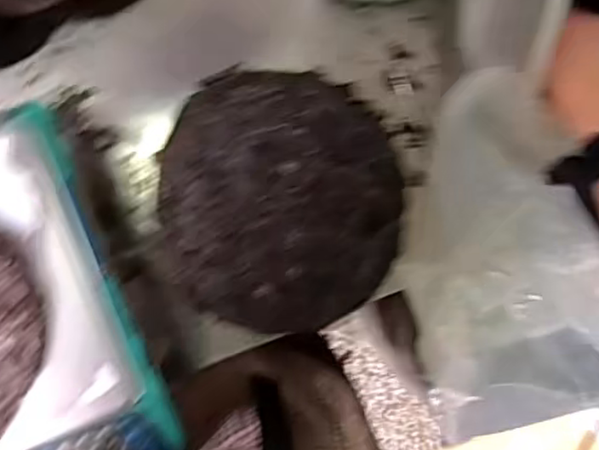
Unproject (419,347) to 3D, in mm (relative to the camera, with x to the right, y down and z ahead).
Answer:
(132, 135, 745)

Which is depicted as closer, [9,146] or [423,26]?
[9,146]

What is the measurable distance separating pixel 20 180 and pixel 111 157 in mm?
198

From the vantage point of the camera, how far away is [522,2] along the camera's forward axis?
1.656 ft

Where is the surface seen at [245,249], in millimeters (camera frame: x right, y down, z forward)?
(-43, 19, 520)

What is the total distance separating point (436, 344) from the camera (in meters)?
0.72

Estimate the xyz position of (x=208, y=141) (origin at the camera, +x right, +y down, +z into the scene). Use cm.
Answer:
(-6.9, -6.4, 49.8)

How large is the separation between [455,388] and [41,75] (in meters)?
0.56

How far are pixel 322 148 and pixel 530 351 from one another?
37.9cm

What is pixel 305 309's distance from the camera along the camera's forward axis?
0.54 metres

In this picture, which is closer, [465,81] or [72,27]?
[465,81]

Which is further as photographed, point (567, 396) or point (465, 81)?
point (567, 396)

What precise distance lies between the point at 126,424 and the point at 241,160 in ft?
0.77

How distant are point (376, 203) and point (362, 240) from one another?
0.102 ft

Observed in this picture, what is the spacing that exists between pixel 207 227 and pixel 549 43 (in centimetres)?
29.6

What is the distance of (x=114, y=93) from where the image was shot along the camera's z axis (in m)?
0.67

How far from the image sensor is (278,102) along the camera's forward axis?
507 mm

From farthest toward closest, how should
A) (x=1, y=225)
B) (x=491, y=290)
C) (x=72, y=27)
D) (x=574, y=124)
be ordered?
(x=491, y=290)
(x=72, y=27)
(x=574, y=124)
(x=1, y=225)

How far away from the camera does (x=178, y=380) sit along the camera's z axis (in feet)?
2.48

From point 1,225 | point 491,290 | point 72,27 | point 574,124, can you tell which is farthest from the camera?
point 491,290

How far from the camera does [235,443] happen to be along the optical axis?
563 mm

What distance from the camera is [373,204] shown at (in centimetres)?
52.5

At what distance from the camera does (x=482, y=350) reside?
73.9 centimetres
